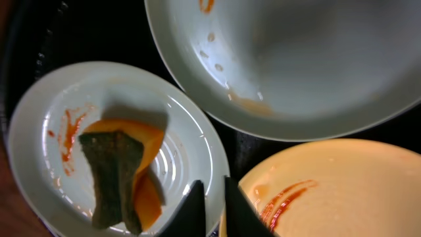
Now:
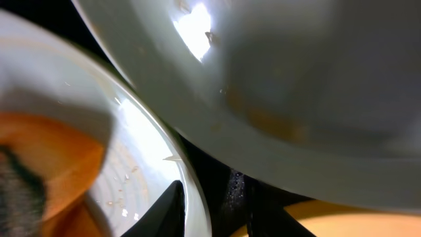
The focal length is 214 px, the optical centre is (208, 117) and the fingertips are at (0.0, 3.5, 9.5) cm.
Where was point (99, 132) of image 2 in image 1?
[161, 124]
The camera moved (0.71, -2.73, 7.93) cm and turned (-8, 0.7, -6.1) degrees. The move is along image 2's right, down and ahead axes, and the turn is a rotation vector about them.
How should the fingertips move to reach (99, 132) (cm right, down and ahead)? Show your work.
In image 1: (161, 124)
Lens distortion: small
With the camera's turn undone = (161, 124) rotated by (8, -0.7, 6.1) degrees = (159, 89)
Shift in x = 159 - 99 = 60 px
Pixels from centre = 159 - 208 = -49 px
Depth = (focal length * move right - pixels from centre * move ahead) / shift = (214 * 0.71 - (-49) * 7.93) / 60 = (151.94 - (-388.57)) / 60 = 540.51 / 60 = 9.0 cm
Right of the camera = (x - centre x) * depth / focal length = (99 - 208) * 9.0 / 214 = -4.6 cm
Down from the camera = (y - centre y) * depth / focal length = (132 - 117) * 9.0 / 214 = 0.6 cm
From the fingertips = (right, down, depth) - fingertips = (-4.6, 0.6, 9.0) - (0.0, 3.5, 9.5) = (-4.6, -2.9, -0.5) cm
Between the fingers? no
